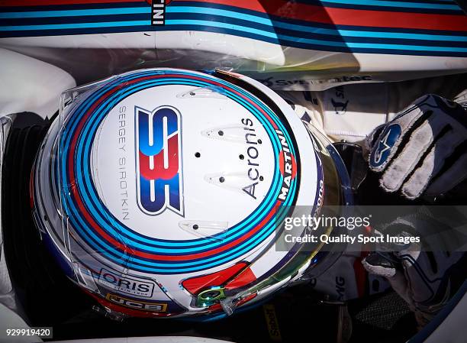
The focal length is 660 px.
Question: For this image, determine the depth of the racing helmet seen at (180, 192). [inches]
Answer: Estimated at 26.3 inches.

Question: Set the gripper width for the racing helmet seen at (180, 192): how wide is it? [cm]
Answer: It measures about 25.8 centimetres.

